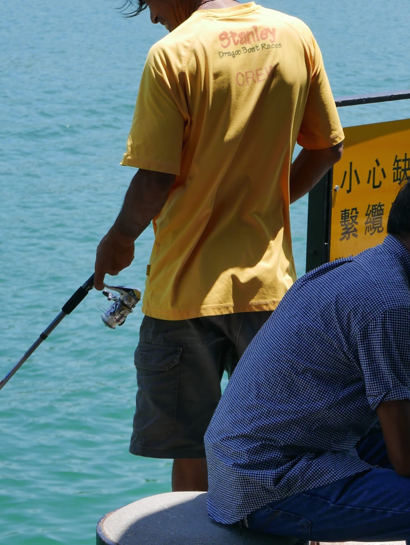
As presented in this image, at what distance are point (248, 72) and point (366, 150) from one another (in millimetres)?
778

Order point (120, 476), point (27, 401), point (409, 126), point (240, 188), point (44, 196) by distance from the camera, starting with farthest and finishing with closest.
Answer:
point (44, 196) > point (27, 401) > point (120, 476) > point (409, 126) > point (240, 188)

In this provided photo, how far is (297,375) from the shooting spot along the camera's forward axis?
2420 millimetres

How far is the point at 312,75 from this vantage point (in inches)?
121

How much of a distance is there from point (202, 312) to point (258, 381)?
18.6 inches

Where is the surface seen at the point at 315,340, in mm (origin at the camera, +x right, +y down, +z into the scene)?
(232, 143, 2398)

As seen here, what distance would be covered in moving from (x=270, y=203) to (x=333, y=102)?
1.34ft

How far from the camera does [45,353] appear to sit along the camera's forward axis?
10.3 m

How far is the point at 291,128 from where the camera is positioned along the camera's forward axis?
2.98m

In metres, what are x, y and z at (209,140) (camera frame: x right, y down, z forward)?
(0.01, -0.33, 2.85)

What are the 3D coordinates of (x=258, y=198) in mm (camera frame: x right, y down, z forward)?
(137, -191, 2958)

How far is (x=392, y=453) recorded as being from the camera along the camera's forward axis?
2353 millimetres

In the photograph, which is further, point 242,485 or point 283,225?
point 283,225

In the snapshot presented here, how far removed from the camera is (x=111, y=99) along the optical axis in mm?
26955

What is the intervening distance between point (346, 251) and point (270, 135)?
712 millimetres

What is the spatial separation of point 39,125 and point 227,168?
21567 millimetres

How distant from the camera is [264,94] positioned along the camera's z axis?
9.55 ft

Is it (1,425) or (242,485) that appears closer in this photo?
(242,485)

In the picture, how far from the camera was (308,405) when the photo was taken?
242 cm

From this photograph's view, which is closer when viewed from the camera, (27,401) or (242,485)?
(242,485)

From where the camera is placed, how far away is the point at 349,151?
3.47 metres

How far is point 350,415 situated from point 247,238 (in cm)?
70

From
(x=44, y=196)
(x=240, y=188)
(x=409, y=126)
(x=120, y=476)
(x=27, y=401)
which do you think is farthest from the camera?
(x=44, y=196)
